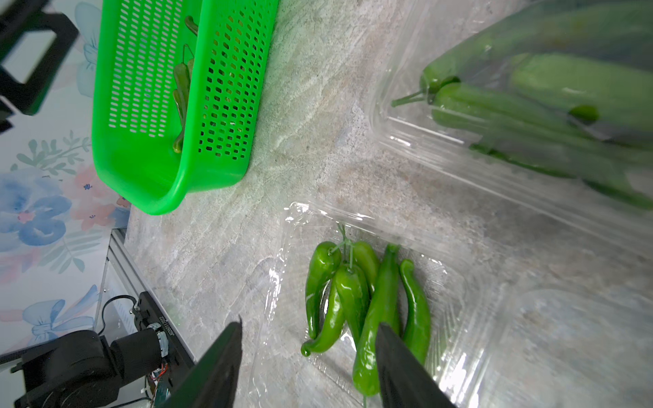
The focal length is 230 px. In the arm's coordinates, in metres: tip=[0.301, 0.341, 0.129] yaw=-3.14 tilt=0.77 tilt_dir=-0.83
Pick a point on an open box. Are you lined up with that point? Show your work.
Open box: at (452, 283)
Where the gripper would land if it went straight down: (378, 287)
Gap right in the image ≈ 0.045 m
Gap up in the image ≈ 0.003 m
Image right, in the arm's axes = (cos(yaw), sin(yaw)) = (cos(-3.14), sin(-3.14)) = (-1.000, -0.002)
Image up, in the arm's axes = (-sin(yaw), cos(yaw)) = (0.002, -1.000)
Move = gap right × image right + gap up × image up = 0.045 × (-1.000, -0.002) + 0.003 × (0.002, -1.000) = (-0.045, -0.003) m
New position = tip + move = (0.301, 0.341) + (-0.045, -0.003) = (0.256, 0.338) m
Distance to move = √((-0.045)² + (-0.003)²) = 0.045 m
Lined up (within 0.02 m)? 0.045 ≥ 0.02, so no
